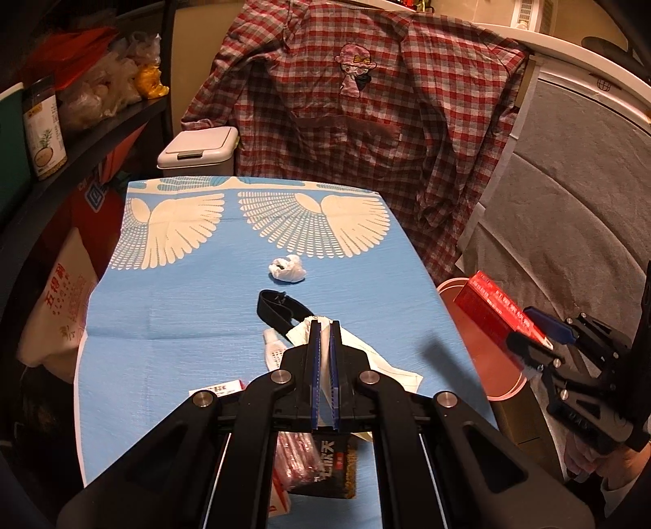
> Teleop here, how wide is the tissue ball near (287, 269) so I can set the jaws?
Roughly 4.1 centimetres
> Which sits further from the lens, the tissue ball near (287, 269) or the box near (496, 311)?
The tissue ball
> Which is further off, the blue tablecloth near (183, 309) or the white lidded bin near (199, 153)?
The white lidded bin
